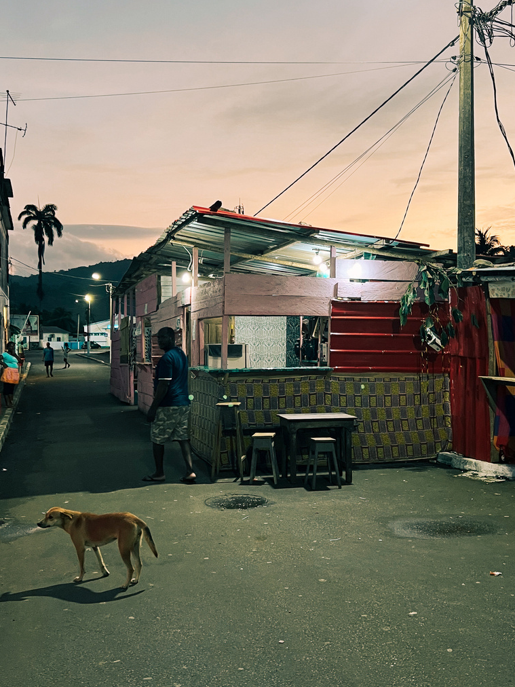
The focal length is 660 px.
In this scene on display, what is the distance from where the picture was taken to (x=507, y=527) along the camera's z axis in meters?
6.86

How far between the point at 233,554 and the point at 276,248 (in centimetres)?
804

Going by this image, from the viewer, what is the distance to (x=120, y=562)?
583 cm

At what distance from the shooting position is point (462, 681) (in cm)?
370

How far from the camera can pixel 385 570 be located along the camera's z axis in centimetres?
552

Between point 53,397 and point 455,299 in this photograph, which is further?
point 53,397

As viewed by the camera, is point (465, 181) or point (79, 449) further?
point (79, 449)

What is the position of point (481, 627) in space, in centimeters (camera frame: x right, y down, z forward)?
(149, 189, 440)

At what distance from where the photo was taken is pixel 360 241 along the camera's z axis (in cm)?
1177

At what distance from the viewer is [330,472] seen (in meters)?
9.33

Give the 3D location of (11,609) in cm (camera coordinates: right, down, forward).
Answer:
(-176, 191, 483)

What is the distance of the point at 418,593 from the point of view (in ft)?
16.4

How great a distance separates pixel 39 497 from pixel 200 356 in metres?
5.58

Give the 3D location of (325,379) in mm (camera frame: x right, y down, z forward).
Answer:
(1094, 583, 10654)

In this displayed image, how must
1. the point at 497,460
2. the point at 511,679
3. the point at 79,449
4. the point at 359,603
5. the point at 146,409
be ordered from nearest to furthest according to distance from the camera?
the point at 511,679 < the point at 359,603 < the point at 497,460 < the point at 79,449 < the point at 146,409

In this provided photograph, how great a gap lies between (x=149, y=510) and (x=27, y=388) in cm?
2356

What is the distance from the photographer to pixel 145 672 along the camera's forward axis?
12.6 ft

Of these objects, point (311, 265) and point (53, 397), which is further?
point (53, 397)

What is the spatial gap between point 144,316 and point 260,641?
16.3 metres

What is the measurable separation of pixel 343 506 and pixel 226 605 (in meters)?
3.30

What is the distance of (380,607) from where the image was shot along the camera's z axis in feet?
15.6

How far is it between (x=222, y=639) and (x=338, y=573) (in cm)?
148

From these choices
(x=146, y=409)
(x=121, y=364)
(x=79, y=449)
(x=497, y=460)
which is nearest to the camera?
(x=497, y=460)
